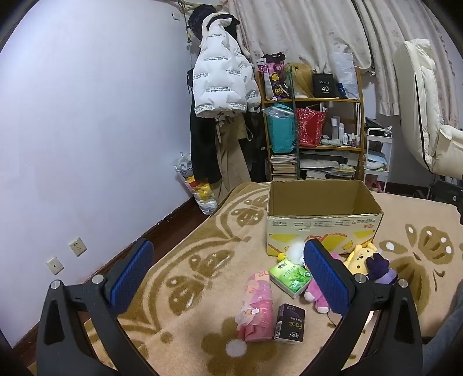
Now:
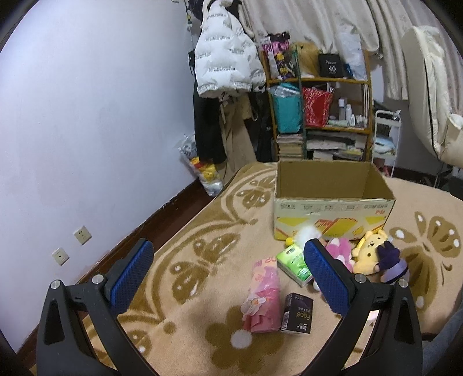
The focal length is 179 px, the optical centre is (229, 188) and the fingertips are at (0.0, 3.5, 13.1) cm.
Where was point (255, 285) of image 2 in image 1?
[249, 297]
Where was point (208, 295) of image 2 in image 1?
[203, 307]
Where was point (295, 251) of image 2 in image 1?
[287, 265]
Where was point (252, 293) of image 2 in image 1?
[246, 305]
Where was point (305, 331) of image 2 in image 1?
[298, 339]
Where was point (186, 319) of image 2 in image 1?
[182, 329]
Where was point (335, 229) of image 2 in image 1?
[325, 244]
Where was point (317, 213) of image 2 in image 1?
[307, 230]
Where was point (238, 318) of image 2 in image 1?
[233, 328]
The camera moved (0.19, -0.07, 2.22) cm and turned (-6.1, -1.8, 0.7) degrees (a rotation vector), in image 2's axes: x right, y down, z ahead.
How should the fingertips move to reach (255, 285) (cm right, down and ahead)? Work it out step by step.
Same point in image 1: (249, 297)
Lens distortion: too large to triangulate
Depth by eye ≈ 26.3 cm
Right of the camera ≈ 4.5 cm
Down from the camera ≈ 16.0 cm
From the fingertips = (right, down, depth) - fingertips = (4.5, 16.0, 26.3) - (0.0, 3.5, 13.1) = (4.5, 12.5, 13.2) cm
Is that point where the fingertips would close? no
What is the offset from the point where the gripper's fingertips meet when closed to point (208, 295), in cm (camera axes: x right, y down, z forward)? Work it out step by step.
Same point in image 1: (203, 307)
Lens distortion: too large to triangulate
Depth by eye ≈ 27.6 cm
Right of the camera ≈ -3.7 cm
Down from the camera ≈ 18.9 cm
From the fingertips = (right, down, depth) - fingertips = (-3.7, 18.9, 27.6) - (0.0, 3.5, 13.1) = (-3.7, 15.4, 14.5) cm
Is that point where the fingertips would close? no
